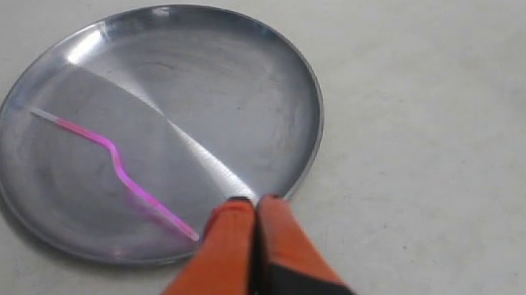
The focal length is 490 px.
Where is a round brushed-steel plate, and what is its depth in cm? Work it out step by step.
Position in the image: (205, 98)
Edges: (14, 215), (293, 46)
Apparent span = √((293 - 14)² + (215 - 46)²) = 326 px
True span ≈ 24.7 cm
Distance from the camera = focal length · true span / apparent span = 490 · 24.7 / 326 = 37.1 cm
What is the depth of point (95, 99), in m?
0.399
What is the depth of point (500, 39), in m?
0.442
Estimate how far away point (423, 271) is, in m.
0.304
